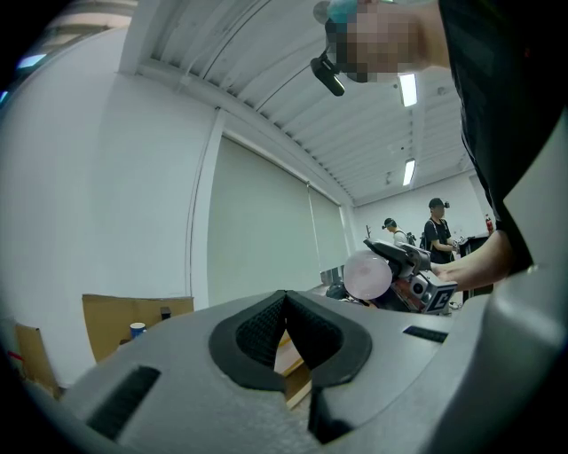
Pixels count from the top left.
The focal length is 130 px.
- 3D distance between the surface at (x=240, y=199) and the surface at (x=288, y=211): 0.8 meters
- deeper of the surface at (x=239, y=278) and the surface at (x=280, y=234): the surface at (x=280, y=234)
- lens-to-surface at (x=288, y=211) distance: 2.0 meters
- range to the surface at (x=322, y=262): 2.4 meters
